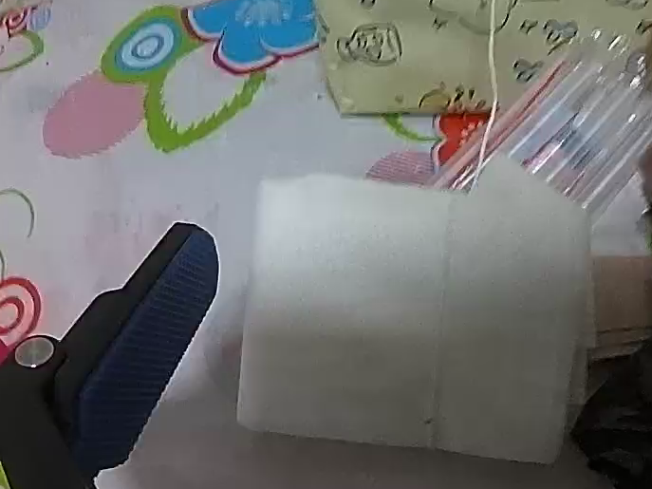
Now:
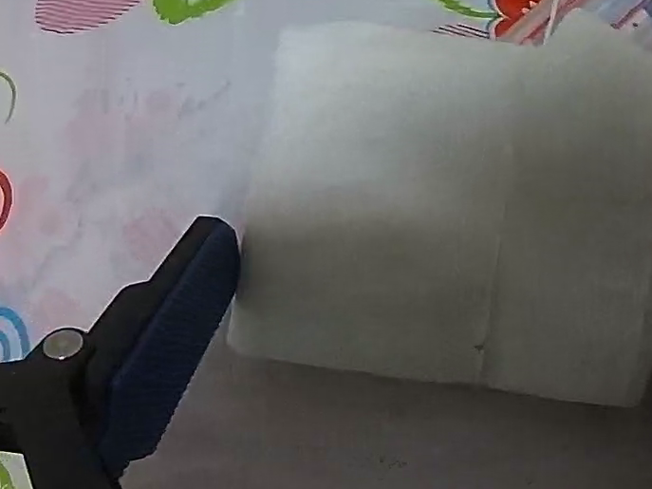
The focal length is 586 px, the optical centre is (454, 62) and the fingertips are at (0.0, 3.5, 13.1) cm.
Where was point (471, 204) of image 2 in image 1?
[415, 319]
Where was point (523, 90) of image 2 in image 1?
[451, 232]
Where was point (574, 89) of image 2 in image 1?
[490, 229]
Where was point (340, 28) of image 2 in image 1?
[309, 182]
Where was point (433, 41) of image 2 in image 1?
[381, 190]
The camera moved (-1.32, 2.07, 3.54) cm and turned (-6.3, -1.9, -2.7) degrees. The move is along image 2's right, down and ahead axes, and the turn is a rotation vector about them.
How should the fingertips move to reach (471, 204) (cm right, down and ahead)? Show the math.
Match in image 1: (415, 319)
Lens distortion: too large to triangulate
Depth ≈ 10.6 cm
Right of the camera = (x − centre x) × depth / focal length = (471 − 454) × 10.6 / 586 = 0.3 cm
Down from the camera = (y − centre y) × depth / focal length = (204 − 62) × 10.6 / 586 = 2.6 cm
Offset = (right, down, depth) − fingertips = (0.3, 2.6, 10.6) − (0.0, 3.5, 13.1) = (0.3, -0.9, -2.5) cm
Between the fingers? maybe
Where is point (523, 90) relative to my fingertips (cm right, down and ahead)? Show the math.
Match in image 1: (451, 232)
Lens distortion: small
Corrected for the turn = (451, 232) rotated by (6.3, 1.9, 2.7) degrees = (464, 164)
Disparity in y = 164 − 90 = 74 px
Pixels from centre = 164 − 62 = 102 px
Depth = (focal length × move down − pixels from centre × move ahead) / disparity = (586 × 2.07 − 102 × 3.54) / 74 = (1213.02 − 361.08) / 74 = 851.94 / 74 = 11.5 cm
Right of the camera = (x − centre x) × depth / focal length = (523 − 454) × 11.5 / 586 = 1.4 cm
Down from the camera = (y − centre y) × depth / focal length = (90 − 62) × 11.5 / 586 = 0.5 cm
Offset = (right, down, depth) − fingertips = (1.4, 0.5, 11.5) − (0.0, 3.5, 13.1) = (1.4, -3.0, -1.6) cm
Between the fingers? no
